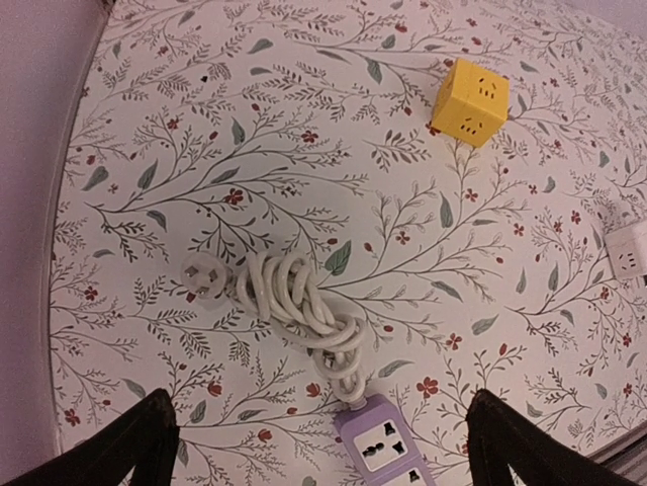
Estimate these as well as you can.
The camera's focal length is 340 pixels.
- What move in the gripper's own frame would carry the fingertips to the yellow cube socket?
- 5.2 inches right, 3.3 inches up, 9.4 inches forward.
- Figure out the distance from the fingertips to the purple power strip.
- ~7.2 inches.
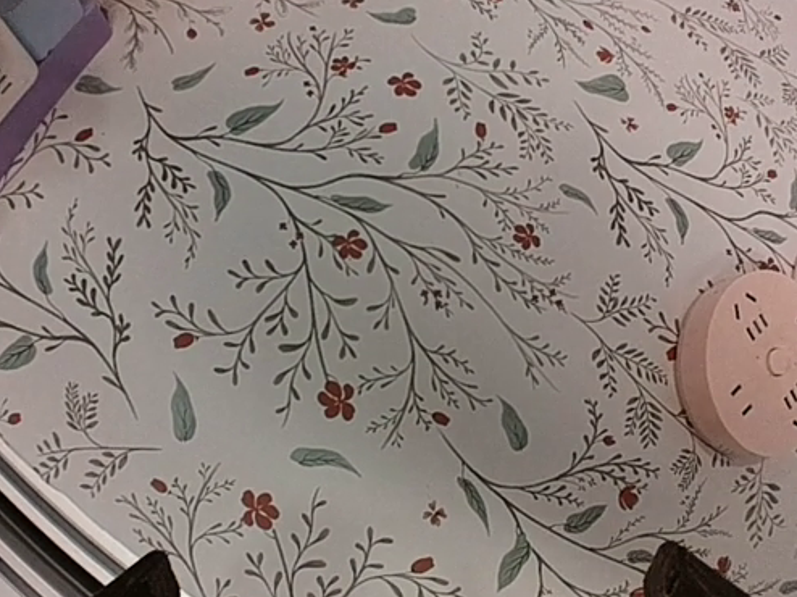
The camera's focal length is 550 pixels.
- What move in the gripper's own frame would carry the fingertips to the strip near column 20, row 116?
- 8.4 inches left, 3.1 inches up, 7.9 inches forward.
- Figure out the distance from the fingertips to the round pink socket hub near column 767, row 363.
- ~9.5 inches.
